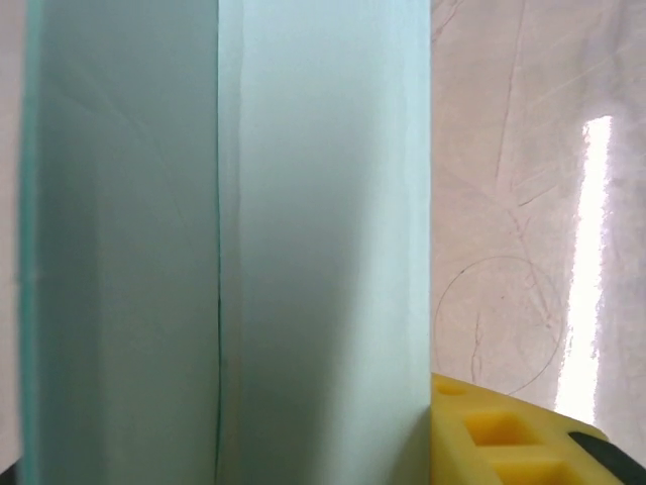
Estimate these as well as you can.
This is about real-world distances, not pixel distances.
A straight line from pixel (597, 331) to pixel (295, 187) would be 0.176 m long.
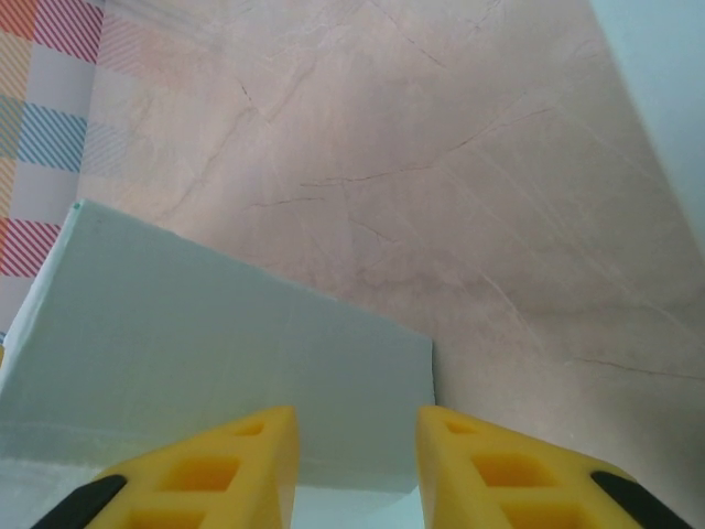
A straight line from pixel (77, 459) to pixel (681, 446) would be 0.115 m long.
